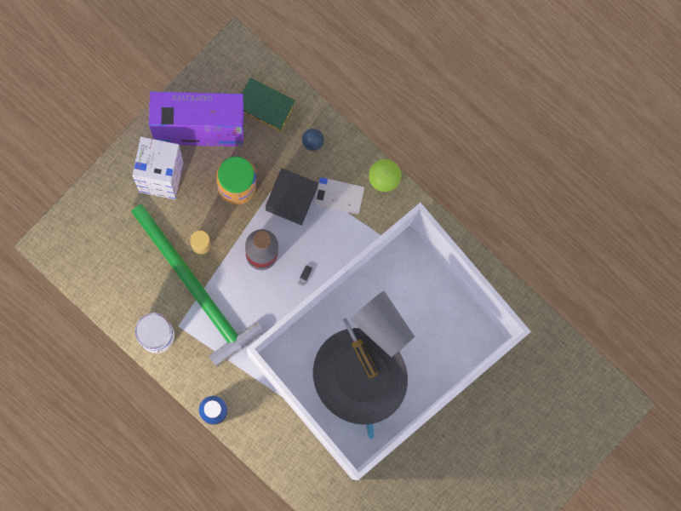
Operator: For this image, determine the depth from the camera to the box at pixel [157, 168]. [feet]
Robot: About 11.0 feet
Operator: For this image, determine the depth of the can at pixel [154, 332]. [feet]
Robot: About 11.2 feet
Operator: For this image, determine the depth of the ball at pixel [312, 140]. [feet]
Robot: About 11.6 feet
